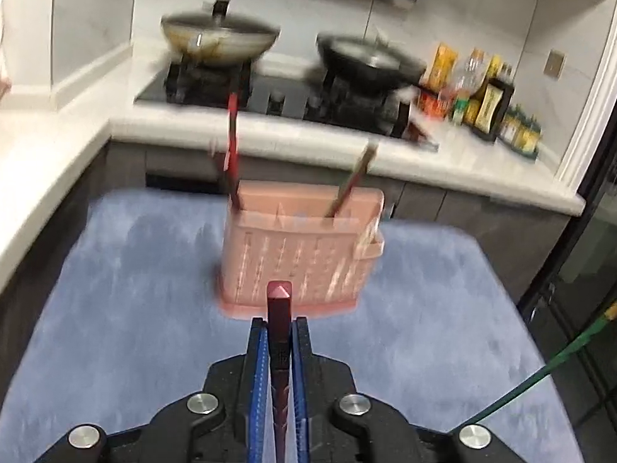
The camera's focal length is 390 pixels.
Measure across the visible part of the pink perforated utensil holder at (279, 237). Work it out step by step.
Real size ≈ 18.5 cm
Edges: (223, 247), (379, 256)
Size in pixels = √((379 − 223)² + (256 − 247)²) = 156 px
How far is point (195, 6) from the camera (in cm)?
111.7
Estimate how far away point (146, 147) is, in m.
0.788
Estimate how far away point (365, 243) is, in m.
0.468
